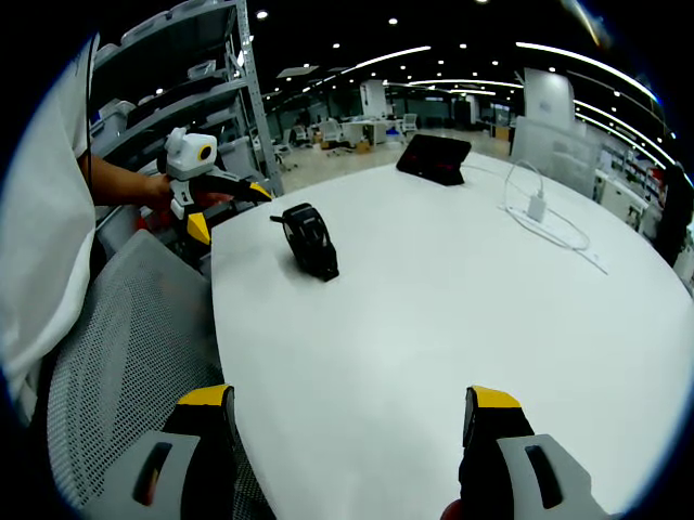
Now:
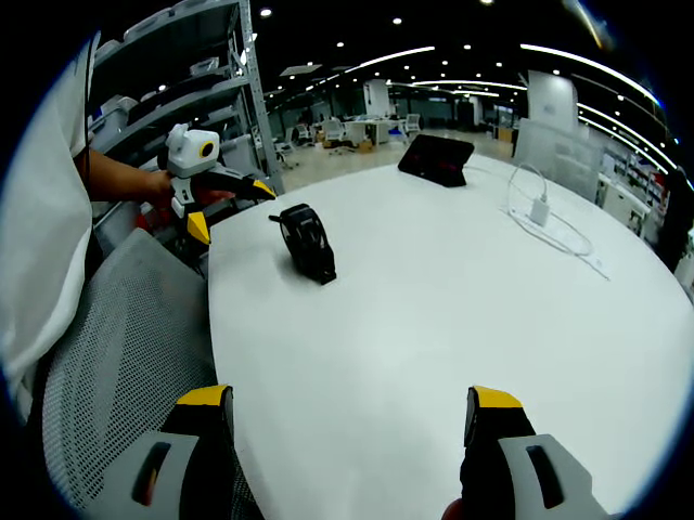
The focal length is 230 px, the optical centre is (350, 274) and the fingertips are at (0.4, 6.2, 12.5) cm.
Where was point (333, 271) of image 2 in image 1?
[336, 268]
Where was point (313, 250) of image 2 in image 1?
[316, 248]
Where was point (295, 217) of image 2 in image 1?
[297, 216]
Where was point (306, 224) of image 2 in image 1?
[309, 223]
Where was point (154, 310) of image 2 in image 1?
[158, 312]
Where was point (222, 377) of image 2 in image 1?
[227, 376]
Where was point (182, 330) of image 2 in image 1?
[186, 332]
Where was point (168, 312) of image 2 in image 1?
[172, 314]
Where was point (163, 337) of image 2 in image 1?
[166, 337]
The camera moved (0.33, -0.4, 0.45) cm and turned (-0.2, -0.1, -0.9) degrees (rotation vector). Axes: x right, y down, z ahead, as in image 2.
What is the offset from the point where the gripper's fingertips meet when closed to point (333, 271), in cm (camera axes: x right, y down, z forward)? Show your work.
Match in image 1: (336, 268)
Lens distortion: small
With the camera's turn undone = (336, 268) rotated by (0.2, 0.1, 0.9) degrees = (337, 267)
Shift in x = 337 - 333 = 4 px, too small to triangulate
Depth by eye: about 29.7 cm
Right of the camera = (x - centre x) * depth / focal length = (333 - 350) * 29.7 / 230 = -2.2 cm
Down from the camera = (y - centre y) * depth / focal length = (271 - 274) * 29.7 / 230 = -0.4 cm
Offset = (right, down, depth) - fingertips = (-2.2, -0.4, 29.7) - (0.4, 6.2, 12.5) = (-2.6, -6.6, 17.2) cm
Between the fingers? no
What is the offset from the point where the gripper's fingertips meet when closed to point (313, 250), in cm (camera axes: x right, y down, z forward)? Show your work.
Match in image 1: (316, 248)
Lens distortion: small
With the camera's turn undone = (316, 248) rotated by (0.2, 0.1, 0.9) degrees = (317, 247)
Shift in x = 317 - 313 = 4 px, too small to triangulate
Depth by eye: about 28.2 cm
Right of the camera = (x - centre x) * depth / focal length = (313 - 350) * 28.2 / 230 = -4.5 cm
Down from the camera = (y - centre y) * depth / focal length = (250 - 274) * 28.2 / 230 = -2.9 cm
Offset = (right, down, depth) - fingertips = (-4.5, -2.9, 28.2) - (0.4, 6.2, 12.5) = (-4.9, -9.1, 15.7) cm
Between the fingers? no
